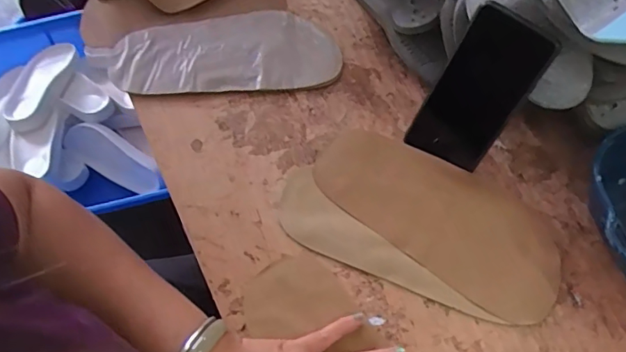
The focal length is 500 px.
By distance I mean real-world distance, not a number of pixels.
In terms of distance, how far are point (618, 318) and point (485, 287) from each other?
0.391ft

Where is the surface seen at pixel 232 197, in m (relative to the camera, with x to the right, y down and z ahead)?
(-0.081, 0.022, 0.503)

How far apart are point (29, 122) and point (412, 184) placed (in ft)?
3.215

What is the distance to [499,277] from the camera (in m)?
0.461

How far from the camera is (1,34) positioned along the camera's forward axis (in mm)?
1180

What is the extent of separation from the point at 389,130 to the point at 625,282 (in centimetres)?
26.7

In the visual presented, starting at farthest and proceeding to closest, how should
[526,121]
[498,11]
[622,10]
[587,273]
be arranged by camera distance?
[526,121] → [587,273] → [498,11] → [622,10]

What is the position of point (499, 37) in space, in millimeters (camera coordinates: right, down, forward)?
(160, -120, 423)

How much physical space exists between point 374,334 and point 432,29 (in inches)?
12.58

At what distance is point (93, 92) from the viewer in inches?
43.31

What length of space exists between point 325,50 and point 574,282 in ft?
1.177

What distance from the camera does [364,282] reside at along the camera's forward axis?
1.515 feet

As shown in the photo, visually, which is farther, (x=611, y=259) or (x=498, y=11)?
(x=611, y=259)

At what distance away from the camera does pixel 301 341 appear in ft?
1.396

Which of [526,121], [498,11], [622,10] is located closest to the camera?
[622,10]

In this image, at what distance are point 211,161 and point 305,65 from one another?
156mm

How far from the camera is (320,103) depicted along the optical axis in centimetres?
54.8

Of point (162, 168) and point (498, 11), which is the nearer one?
point (498, 11)

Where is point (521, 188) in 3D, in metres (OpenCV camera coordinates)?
(0.212, 0.012, 0.500)

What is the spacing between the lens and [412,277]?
18.17 inches

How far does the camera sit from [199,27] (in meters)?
0.601

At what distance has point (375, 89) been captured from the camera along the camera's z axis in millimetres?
557
